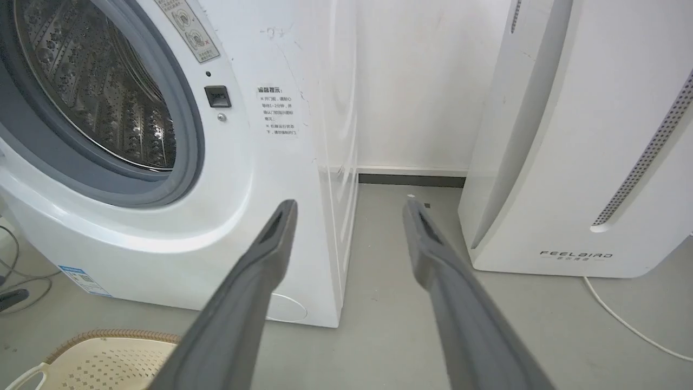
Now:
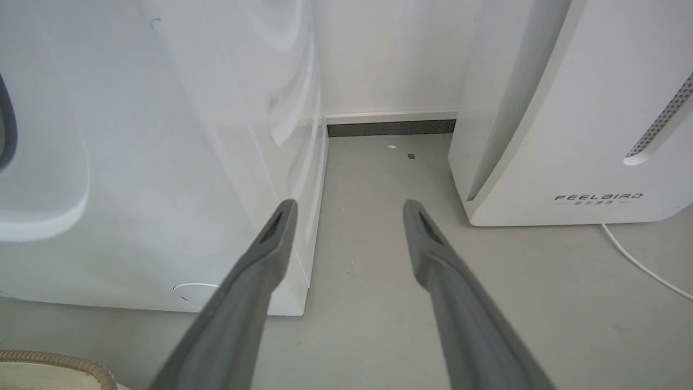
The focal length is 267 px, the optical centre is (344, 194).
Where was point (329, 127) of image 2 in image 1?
[360, 175]
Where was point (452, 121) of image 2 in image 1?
[462, 178]
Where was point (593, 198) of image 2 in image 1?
[571, 255]
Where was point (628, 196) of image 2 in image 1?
[600, 255]
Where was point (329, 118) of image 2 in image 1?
[362, 168]
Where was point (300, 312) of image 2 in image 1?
[336, 325]
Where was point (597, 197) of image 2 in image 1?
[574, 254]
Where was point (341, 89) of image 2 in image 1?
[373, 147]
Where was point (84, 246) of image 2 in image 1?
[205, 259]
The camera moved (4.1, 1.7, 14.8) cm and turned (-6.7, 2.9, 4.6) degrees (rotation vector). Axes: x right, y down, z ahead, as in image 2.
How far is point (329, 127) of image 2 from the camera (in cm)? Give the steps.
Match in image 1: (360, 175)
Lens distortion: small
Corrected for the turn = (360, 175) rotated by (6.7, -2.9, -4.6) degrees = (344, 143)
Parallax in y = 143 - 127 = 16 px
Pixels from centre = 143 - 194 = -51 px
Depth = (focal length · move down - pixels from centre · move ahead) / parallax = (267 · 1.7 - (-51) · 14.8) / 16 = (453.9 - (-754.8)) / 16 = 1208.7 / 16 = 75.5 cm
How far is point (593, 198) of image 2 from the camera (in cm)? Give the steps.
Match in image 1: (571, 255)
Lens distortion: too large to triangulate
Estimated depth ≈ 43.2 cm
